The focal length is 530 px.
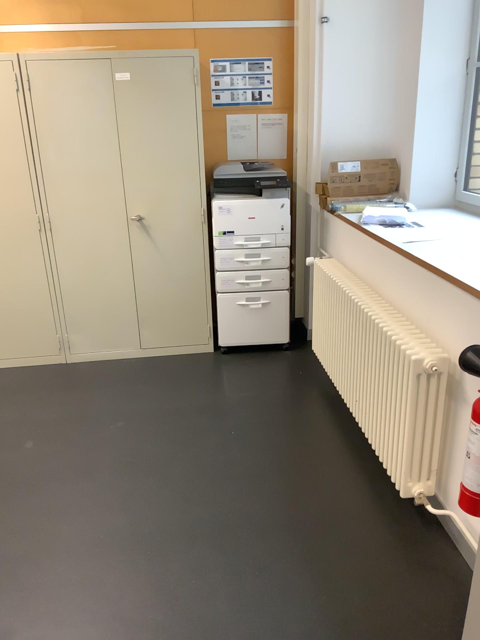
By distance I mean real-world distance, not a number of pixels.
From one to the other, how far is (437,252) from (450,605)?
4.33 ft

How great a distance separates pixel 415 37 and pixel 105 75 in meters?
1.78

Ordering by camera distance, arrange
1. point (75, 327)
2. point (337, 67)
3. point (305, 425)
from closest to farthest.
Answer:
point (305, 425), point (337, 67), point (75, 327)

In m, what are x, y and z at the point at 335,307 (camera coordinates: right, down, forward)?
(0.52, -0.03, 2.86)

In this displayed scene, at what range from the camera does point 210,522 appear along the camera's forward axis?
2117mm

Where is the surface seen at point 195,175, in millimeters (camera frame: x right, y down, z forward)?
(-274, -860, 3316)

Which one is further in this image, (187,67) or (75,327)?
(75,327)

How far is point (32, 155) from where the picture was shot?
3137 millimetres

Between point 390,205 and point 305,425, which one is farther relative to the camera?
point 390,205

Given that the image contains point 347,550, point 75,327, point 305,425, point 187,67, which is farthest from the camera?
point 75,327

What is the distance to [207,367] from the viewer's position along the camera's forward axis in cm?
349

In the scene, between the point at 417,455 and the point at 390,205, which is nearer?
the point at 417,455

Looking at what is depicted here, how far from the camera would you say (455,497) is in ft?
6.64

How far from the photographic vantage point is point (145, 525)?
6.93ft

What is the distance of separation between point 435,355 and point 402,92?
1.99m

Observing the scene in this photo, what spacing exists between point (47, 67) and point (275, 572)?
2.82 metres

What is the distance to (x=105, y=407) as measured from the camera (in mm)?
3018

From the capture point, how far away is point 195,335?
3.67 m

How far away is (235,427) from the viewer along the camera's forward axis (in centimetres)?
279

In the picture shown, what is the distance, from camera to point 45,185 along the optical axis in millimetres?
3221

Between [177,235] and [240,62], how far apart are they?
4.13 ft

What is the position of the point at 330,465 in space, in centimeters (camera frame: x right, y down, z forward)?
(42, 70, 245)

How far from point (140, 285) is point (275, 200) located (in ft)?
3.39
